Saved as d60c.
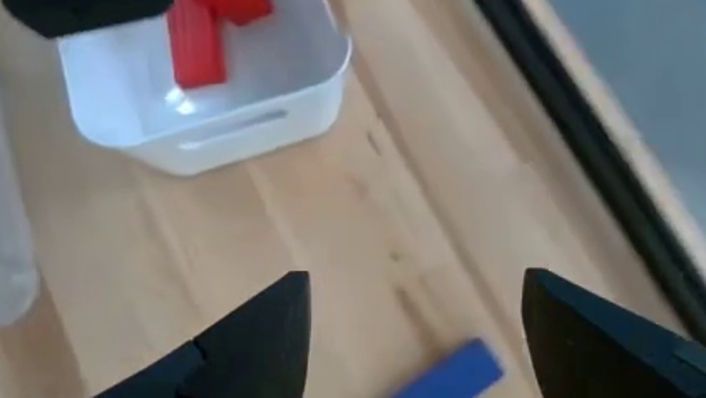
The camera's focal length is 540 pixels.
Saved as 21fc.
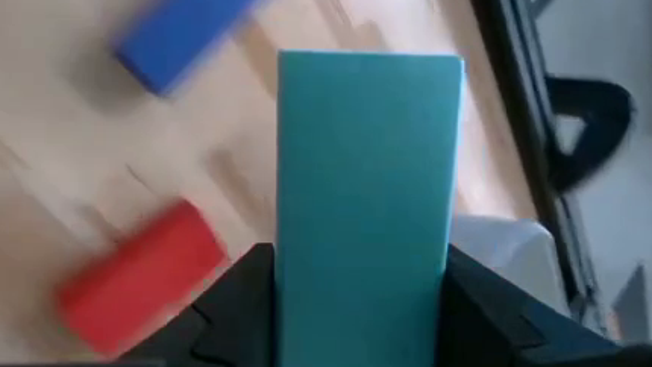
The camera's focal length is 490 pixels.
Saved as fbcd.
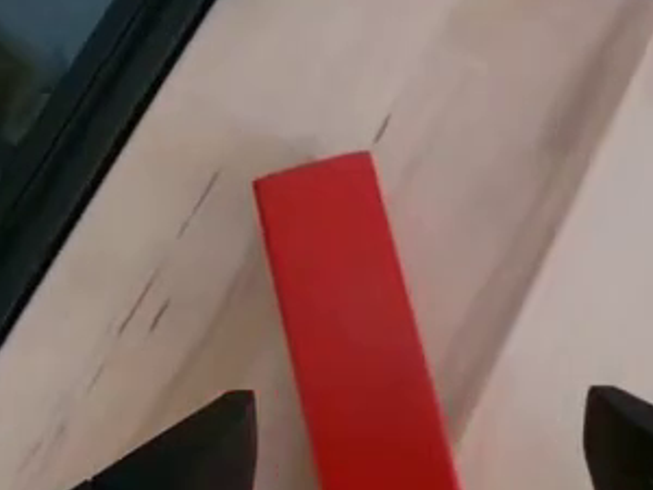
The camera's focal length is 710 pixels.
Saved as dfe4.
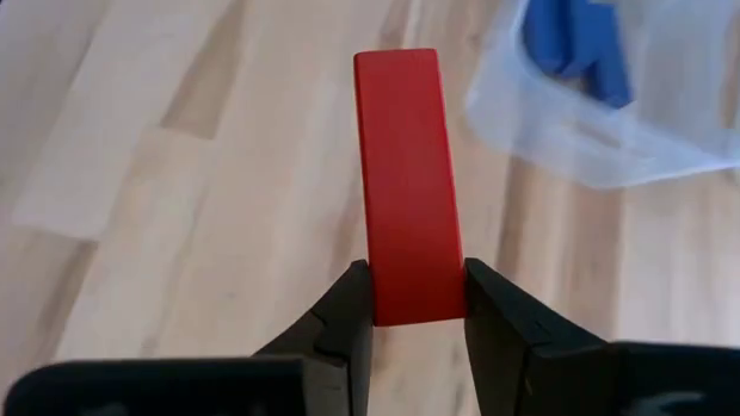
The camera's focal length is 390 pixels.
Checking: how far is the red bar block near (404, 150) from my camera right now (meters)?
0.104 metres
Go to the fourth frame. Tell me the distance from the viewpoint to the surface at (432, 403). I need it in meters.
0.216 metres
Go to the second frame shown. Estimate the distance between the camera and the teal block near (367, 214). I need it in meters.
0.084 metres
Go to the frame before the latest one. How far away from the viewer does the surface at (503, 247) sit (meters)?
0.148 metres
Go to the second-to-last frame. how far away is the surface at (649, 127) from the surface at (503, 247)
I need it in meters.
0.042 metres
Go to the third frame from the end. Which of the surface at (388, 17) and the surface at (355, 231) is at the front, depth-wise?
the surface at (355, 231)
